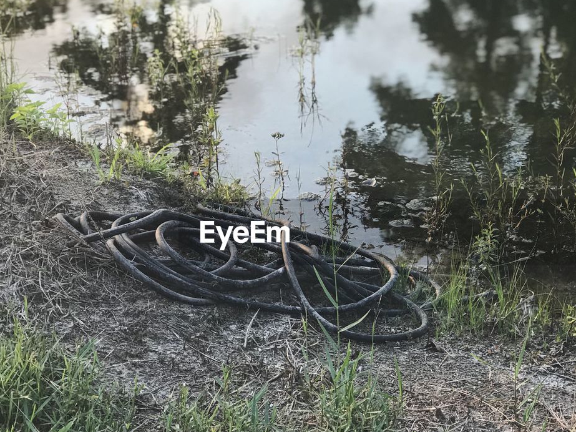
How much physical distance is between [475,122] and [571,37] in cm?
242

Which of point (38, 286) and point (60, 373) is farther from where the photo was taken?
point (38, 286)

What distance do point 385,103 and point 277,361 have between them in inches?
147

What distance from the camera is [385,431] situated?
96.5 inches

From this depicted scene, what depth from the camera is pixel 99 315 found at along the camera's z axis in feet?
9.94

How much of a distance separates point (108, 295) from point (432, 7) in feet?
22.2

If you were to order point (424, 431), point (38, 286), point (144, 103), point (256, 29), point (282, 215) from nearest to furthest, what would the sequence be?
point (424, 431)
point (38, 286)
point (282, 215)
point (144, 103)
point (256, 29)

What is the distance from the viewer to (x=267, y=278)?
329 centimetres

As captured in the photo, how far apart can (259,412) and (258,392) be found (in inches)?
4.5

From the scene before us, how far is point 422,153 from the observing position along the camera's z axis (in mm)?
5294

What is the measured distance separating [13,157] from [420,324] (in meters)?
2.48

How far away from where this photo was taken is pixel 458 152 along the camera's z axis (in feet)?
17.3

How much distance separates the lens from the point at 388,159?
5192 millimetres

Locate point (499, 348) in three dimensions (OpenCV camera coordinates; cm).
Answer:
(94, 59, 308)

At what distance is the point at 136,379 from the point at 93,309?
0.57 m

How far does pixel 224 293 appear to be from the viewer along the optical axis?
10.8 feet

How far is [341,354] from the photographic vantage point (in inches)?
117

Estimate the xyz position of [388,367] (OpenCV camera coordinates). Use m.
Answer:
(0.42, 0.64, 2.92)

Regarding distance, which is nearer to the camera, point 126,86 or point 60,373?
point 60,373

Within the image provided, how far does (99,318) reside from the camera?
3.01m

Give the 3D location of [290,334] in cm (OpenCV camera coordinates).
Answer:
(1, 52, 307)

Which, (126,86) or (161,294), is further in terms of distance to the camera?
(126,86)

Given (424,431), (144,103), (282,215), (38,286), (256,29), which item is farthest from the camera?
(256,29)
